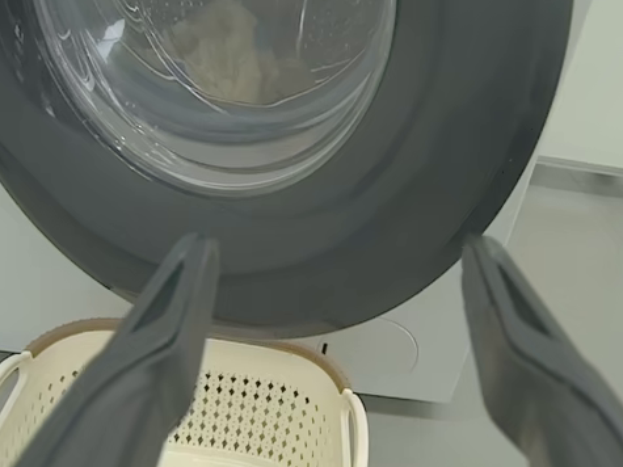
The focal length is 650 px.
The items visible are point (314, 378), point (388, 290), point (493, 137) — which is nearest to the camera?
point (493, 137)

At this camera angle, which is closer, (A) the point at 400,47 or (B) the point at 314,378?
(A) the point at 400,47

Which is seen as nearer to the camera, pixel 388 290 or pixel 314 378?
pixel 388 290

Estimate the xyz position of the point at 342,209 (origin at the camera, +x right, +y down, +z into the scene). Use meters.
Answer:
(0.020, -0.015, 0.406)

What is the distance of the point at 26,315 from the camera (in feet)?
2.252

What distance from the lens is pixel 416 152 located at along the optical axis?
36.2 centimetres

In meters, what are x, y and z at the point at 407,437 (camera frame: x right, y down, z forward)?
(0.107, 0.226, 0.739)

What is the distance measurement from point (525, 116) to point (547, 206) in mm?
1033

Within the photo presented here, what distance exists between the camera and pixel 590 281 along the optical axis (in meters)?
1.074

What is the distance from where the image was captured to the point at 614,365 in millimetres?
896

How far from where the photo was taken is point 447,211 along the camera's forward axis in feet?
1.196

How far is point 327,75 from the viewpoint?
21.71 inches

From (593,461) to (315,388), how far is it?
1.838 feet

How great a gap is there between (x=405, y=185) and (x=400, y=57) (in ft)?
0.244

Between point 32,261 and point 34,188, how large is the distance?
0.140 metres

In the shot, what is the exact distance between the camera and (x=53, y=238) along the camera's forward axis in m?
0.539

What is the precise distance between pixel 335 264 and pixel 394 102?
11.3 cm

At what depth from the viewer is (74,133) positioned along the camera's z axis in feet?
1.749

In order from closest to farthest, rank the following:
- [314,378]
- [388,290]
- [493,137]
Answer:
[493,137], [388,290], [314,378]

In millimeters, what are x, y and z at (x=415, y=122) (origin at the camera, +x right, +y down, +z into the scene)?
(59, -62, 357)

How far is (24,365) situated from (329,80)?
0.354 metres

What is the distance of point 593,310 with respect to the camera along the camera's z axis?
3.285 feet
